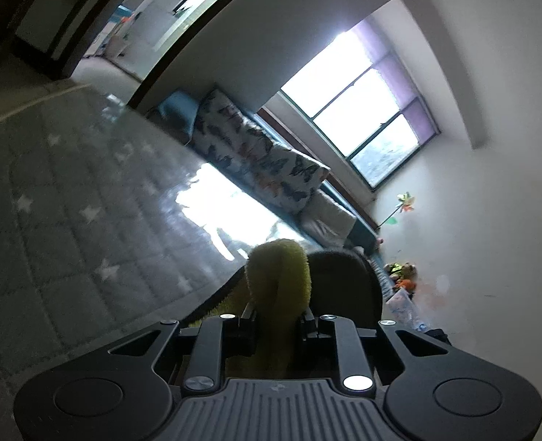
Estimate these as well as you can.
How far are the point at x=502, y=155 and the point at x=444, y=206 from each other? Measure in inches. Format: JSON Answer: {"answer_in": 37}
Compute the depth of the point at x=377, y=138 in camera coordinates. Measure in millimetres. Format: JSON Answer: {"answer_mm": 3001}
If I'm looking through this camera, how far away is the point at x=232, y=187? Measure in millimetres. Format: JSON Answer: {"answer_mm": 605}
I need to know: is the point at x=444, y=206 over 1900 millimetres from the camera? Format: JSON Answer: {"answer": true}
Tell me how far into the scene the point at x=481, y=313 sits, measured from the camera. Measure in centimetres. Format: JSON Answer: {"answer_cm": 164}
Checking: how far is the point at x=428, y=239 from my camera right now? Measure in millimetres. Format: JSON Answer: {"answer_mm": 2414}
